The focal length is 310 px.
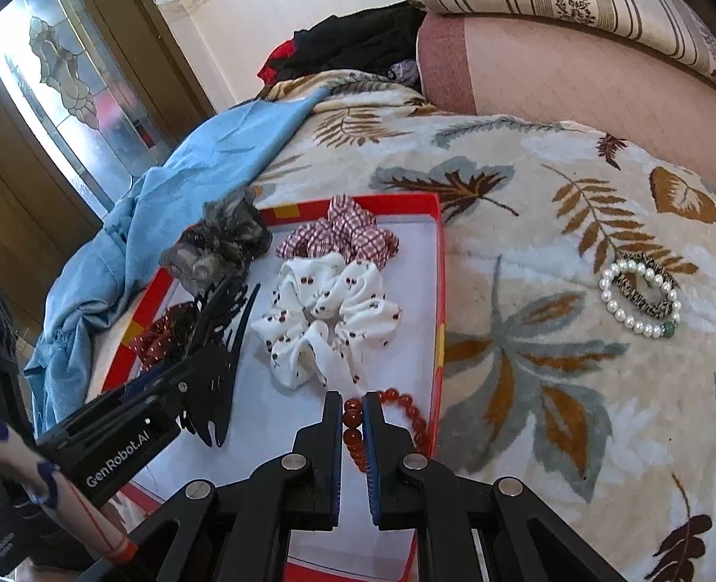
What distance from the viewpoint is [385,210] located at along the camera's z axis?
252 mm

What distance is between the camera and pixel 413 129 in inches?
15.24

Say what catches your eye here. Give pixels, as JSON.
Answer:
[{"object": "red bead bracelet", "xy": [410, 411]}, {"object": "red tray", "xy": [436, 295]}]

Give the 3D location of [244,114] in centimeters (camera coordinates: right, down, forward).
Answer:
(-23.2, -37.9, 54.4)

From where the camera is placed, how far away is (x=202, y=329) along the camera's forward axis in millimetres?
167

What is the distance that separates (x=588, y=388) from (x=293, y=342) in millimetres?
178

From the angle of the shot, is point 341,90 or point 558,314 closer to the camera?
point 558,314

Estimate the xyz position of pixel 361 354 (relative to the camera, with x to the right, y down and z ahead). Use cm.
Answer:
(0.2, 3.4, 16.5)

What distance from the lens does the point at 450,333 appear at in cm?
18.9

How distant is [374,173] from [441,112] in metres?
0.230

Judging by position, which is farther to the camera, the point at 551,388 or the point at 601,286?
the point at 601,286

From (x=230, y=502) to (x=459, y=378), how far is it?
0.145 meters

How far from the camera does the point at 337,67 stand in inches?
20.18

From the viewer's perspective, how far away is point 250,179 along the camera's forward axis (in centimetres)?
39.1

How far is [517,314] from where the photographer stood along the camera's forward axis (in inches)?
7.24

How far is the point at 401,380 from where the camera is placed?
169mm

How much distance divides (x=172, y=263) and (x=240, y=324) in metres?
0.082

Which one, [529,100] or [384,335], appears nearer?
[384,335]
